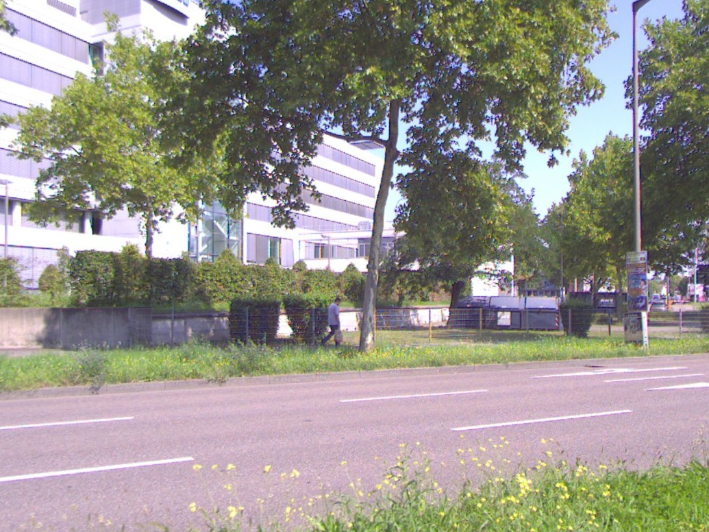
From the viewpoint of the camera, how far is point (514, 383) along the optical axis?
1176cm

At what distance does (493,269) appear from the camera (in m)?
35.6

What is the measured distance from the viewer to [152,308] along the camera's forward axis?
23.7m

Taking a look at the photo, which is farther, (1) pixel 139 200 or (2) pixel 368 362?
(1) pixel 139 200

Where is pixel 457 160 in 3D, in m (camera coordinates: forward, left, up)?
(18.18, -2.76, 2.73)

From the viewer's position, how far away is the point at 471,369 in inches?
563

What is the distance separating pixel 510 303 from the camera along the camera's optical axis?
40.5m

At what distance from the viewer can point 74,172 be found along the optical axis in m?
38.3

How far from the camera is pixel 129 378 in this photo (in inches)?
465

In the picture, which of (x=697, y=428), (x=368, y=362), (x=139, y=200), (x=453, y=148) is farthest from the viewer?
(x=139, y=200)

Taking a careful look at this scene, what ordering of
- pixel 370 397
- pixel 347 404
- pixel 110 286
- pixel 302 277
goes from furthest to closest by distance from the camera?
pixel 302 277 > pixel 110 286 > pixel 370 397 > pixel 347 404

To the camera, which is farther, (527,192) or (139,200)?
(139,200)

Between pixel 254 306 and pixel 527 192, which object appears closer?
pixel 254 306

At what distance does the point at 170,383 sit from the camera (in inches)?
476

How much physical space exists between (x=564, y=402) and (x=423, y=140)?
29.0 ft

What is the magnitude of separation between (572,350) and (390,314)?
2530cm

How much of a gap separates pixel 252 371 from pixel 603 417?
6991 millimetres

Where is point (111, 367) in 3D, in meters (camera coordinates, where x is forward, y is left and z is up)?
(12.03, 4.36, -1.76)

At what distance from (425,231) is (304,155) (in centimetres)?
380

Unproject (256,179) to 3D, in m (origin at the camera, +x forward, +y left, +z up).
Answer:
(17.95, 2.61, 2.21)

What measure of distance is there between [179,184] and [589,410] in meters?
27.7

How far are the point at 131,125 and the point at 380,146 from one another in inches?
762

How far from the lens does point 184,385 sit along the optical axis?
11.9 meters
